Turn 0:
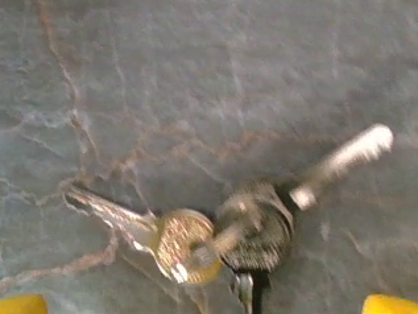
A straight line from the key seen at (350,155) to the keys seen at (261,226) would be 2.3 cm long.
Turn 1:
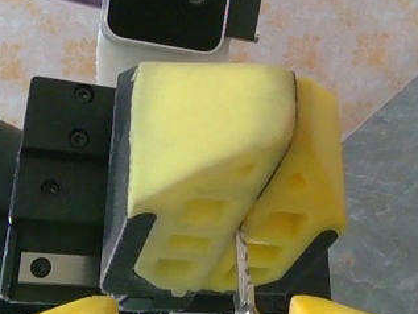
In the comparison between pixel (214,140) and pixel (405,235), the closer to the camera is pixel (214,140).
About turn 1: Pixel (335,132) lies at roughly 11.2 cm from the camera.
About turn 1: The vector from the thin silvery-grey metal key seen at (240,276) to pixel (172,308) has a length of 3.3 cm.
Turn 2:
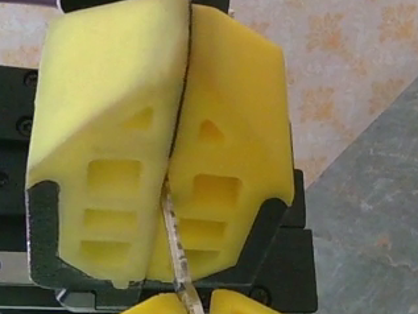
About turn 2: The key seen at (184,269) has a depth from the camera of 9.7 cm.
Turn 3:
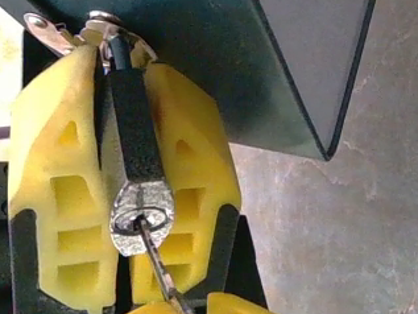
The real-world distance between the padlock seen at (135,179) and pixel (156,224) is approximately 1.6 cm.
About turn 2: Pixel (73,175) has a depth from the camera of 9.0 cm.
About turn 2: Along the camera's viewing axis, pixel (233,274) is 11.8 cm out.
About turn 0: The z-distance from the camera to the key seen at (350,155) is 10.5 cm.
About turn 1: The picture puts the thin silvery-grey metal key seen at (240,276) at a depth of 11.7 cm.
